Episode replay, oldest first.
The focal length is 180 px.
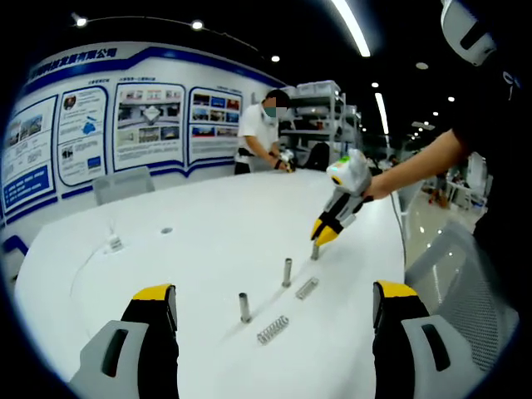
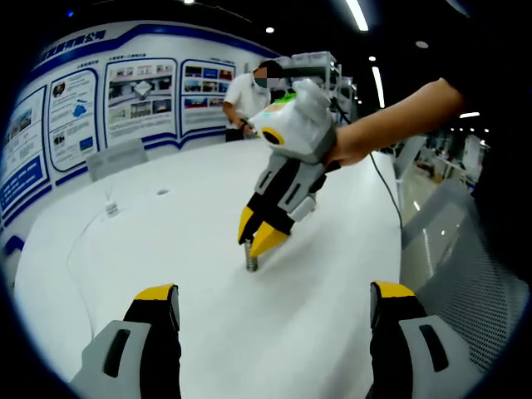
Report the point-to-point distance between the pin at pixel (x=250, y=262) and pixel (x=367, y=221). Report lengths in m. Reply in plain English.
0.28 m or so.
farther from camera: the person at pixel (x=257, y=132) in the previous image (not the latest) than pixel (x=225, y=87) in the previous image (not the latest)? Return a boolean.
False
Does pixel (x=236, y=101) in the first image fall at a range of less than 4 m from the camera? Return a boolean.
True
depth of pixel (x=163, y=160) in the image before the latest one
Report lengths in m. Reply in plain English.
About 1.86 m.
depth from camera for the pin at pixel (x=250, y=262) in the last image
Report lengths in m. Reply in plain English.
Close to 0.23 m.
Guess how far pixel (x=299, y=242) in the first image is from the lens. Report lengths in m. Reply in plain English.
0.45 m or so.
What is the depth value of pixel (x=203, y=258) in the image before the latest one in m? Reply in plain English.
Pixel (x=203, y=258) in the image before the latest one sits about 0.36 m away.
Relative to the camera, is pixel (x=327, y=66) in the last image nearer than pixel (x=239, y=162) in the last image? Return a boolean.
False
